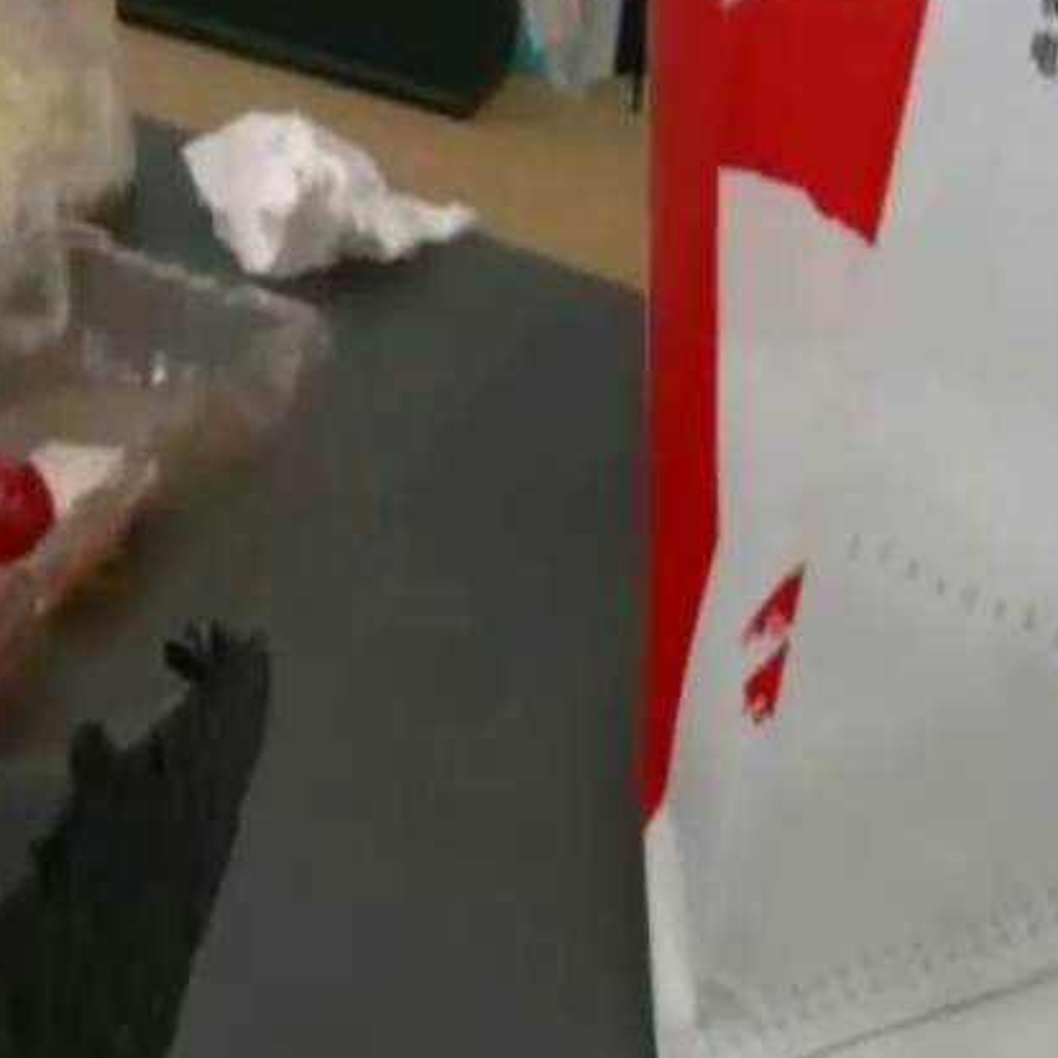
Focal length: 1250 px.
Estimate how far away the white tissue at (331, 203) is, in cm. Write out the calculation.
Actual size ~ 4.9 cm
Edge pixels: (320, 126), (340, 257)
Size in pixels = sqrt((340 - 320)**2 + (257 - 126)**2) = 133 px
Depth = focal length * actual size / size in pixels = 1250 * 4.9 / 133 = 46.1 cm
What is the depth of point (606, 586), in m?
0.387
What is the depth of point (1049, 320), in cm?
17.9
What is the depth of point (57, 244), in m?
0.387
